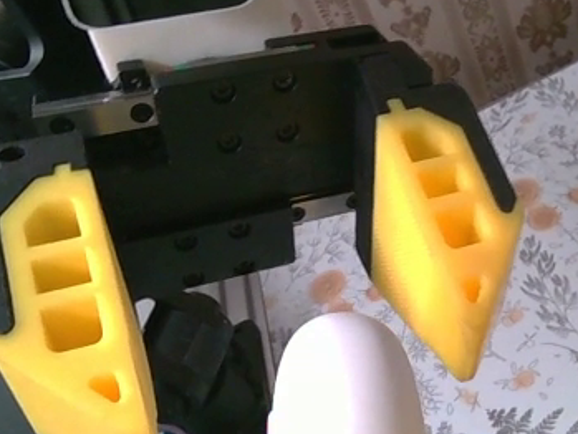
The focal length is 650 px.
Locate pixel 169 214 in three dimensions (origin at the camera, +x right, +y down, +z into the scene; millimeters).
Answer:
(-31, -1, 176)

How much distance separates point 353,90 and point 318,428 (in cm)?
11.0

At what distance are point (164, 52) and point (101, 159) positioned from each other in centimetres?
3.2

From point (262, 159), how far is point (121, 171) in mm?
36

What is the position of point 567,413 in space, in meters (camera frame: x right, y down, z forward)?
(0.195, 0.138, 0.433)

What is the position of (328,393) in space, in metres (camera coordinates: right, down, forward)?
(0.005, 0.023, 0.084)

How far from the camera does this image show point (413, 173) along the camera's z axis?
0.491ft

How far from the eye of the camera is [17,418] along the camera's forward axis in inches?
28.18

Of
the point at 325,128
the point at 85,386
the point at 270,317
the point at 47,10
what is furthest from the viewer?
the point at 270,317

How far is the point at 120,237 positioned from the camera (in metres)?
0.176

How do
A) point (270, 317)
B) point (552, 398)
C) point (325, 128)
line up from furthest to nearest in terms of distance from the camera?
point (270, 317)
point (552, 398)
point (325, 128)

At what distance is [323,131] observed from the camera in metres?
0.177

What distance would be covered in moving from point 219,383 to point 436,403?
0.556 ft

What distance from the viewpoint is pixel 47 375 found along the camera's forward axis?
0.121m

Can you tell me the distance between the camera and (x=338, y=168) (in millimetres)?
185

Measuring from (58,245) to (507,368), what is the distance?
1.373ft

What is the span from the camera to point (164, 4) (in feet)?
0.466

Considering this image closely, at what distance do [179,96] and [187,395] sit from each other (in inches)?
14.40

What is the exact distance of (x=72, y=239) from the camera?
0.136 metres

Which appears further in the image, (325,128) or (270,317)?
(270,317)

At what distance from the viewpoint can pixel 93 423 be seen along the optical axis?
11.9 cm

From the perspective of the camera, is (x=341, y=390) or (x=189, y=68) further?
(x=189, y=68)
